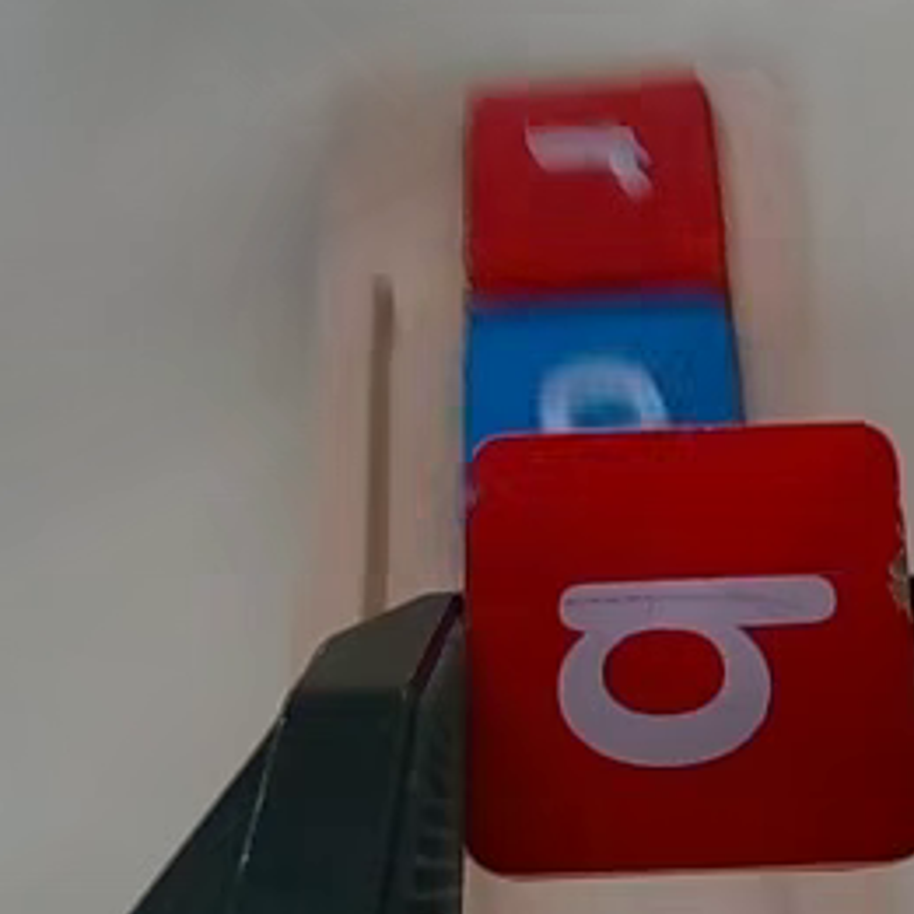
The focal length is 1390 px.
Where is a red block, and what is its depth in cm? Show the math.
Location: (691, 621)
Endpoints: (685, 433), (701, 867)
Apparent span = sqrt((701 - 685)**2 + (867 - 433)**2) = 434 px
Actual span ~ 3.3 cm
Distance from the camera = focal length * actual span / apparent span = 1390 * 3.3 / 434 = 10.6 cm
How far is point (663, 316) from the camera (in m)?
0.158
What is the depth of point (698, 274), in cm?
16.0
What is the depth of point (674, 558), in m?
0.102
